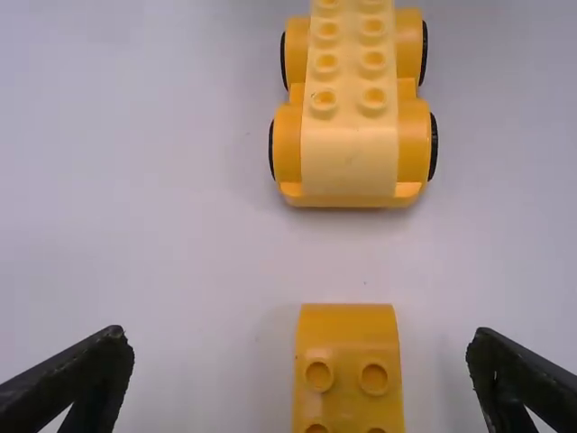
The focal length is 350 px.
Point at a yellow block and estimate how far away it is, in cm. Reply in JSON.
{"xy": [347, 360], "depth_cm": 10.4}
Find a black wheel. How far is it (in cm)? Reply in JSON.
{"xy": [434, 121], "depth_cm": 12.6}
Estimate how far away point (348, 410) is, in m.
0.10
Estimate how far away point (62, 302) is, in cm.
15.0
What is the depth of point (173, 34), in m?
0.20
